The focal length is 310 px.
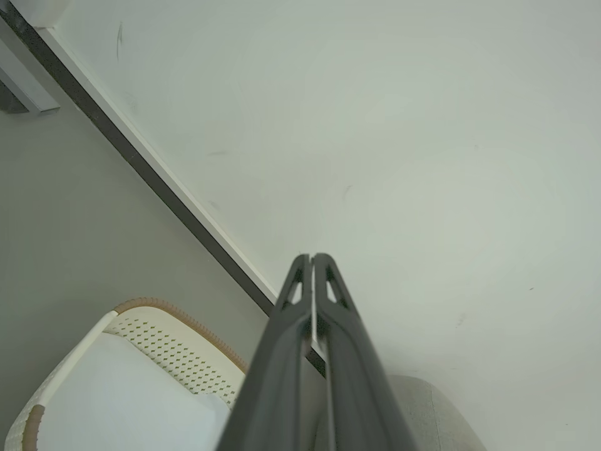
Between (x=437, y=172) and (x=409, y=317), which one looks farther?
(x=409, y=317)

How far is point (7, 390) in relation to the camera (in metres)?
0.353

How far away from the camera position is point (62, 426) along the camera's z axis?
1.055ft

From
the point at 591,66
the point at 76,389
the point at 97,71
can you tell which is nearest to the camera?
the point at 76,389

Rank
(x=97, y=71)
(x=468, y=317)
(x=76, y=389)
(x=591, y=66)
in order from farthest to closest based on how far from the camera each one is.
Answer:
(x=468, y=317), (x=97, y=71), (x=591, y=66), (x=76, y=389)

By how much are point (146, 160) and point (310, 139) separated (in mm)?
363

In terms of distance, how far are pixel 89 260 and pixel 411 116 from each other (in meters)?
0.617

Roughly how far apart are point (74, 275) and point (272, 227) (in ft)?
1.253

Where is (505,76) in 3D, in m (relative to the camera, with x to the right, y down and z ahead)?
(0.333, -0.243, 0.490)

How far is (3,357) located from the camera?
1.203 feet

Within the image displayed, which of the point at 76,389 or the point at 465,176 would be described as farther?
the point at 465,176

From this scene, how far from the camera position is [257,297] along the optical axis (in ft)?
2.645

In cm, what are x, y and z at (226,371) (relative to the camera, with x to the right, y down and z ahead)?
(-12.3, 24.2, 49.4)

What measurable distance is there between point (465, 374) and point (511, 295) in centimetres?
29.1

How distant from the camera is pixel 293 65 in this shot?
543 millimetres

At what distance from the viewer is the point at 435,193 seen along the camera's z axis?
601mm

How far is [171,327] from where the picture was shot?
0.449 meters

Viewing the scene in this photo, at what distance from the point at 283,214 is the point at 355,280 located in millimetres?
239

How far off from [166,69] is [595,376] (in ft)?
4.052

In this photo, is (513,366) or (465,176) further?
(513,366)

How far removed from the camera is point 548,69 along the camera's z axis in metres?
0.472

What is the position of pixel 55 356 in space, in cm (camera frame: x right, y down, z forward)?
(-34.5, 18.4, 41.2)

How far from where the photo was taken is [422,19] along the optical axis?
0.477 metres
